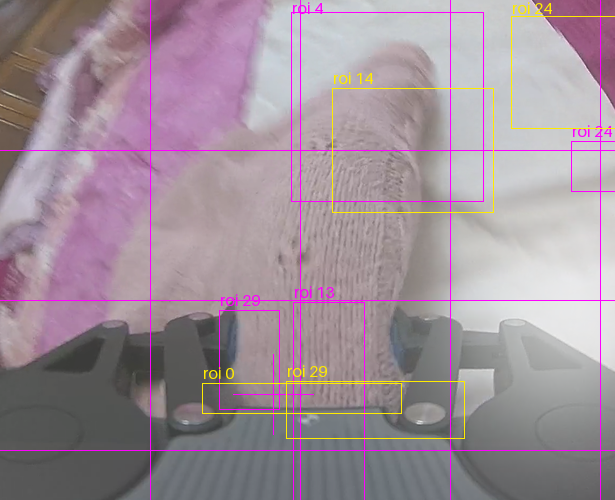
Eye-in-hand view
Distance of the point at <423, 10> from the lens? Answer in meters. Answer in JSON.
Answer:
{"value_m": 0.28}
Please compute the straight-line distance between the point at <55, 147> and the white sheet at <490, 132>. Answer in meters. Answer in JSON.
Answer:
{"value_m": 0.92}
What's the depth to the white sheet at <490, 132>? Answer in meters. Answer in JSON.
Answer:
{"value_m": 0.20}
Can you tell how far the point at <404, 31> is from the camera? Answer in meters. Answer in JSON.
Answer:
{"value_m": 0.28}
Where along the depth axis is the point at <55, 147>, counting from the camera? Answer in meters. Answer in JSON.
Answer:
{"value_m": 0.77}
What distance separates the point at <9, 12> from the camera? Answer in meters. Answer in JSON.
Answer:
{"value_m": 1.10}
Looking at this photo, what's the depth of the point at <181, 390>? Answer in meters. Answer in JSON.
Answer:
{"value_m": 0.07}
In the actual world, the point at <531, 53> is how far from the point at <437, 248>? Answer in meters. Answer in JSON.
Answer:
{"value_m": 0.14}
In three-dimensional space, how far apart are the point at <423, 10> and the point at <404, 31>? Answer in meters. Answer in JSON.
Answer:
{"value_m": 0.03}
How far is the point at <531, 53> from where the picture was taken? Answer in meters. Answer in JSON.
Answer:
{"value_m": 0.20}
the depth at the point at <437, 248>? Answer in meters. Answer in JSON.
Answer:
{"value_m": 0.20}
